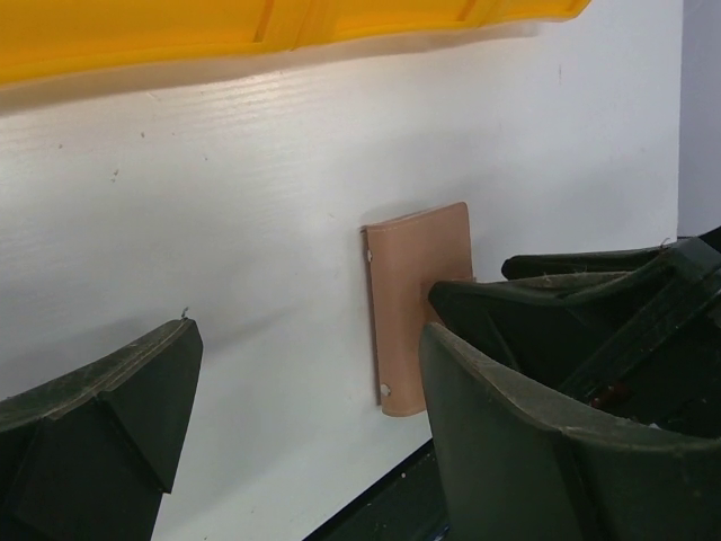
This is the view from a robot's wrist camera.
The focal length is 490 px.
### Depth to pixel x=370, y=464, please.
Approx. 27.6 cm

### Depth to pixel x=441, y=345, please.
Approx. 12.2 cm

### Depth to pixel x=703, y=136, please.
Approx. 62.3 cm

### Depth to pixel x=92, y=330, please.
Approx. 16.5 cm

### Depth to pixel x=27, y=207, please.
Approx. 14.8 cm

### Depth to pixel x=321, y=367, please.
Approx. 24.3 cm

